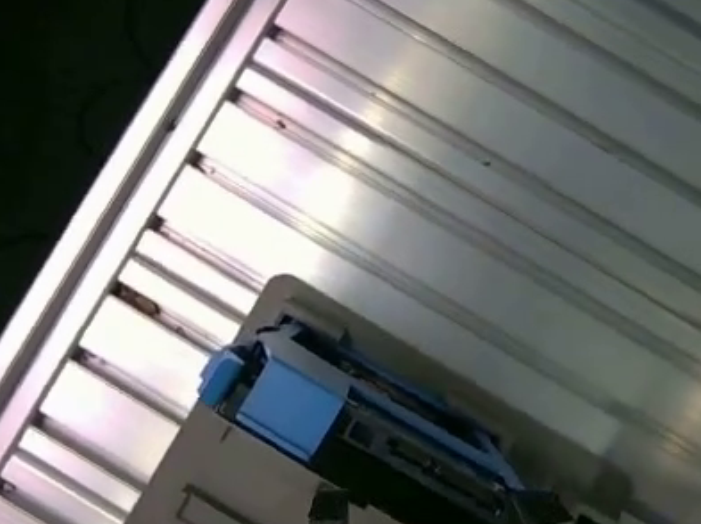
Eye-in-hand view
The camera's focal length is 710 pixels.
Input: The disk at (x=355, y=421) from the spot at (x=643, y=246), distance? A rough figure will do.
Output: 22 centimetres
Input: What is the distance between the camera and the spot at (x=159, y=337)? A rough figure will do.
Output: 38 centimetres
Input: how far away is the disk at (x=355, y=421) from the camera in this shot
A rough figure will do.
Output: 22 centimetres
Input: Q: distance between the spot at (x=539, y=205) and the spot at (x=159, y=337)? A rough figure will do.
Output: 21 centimetres
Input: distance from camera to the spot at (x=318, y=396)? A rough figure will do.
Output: 21 centimetres
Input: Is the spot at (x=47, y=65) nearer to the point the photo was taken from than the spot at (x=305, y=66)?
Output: no
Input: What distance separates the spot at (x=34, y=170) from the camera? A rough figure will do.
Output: 122 centimetres
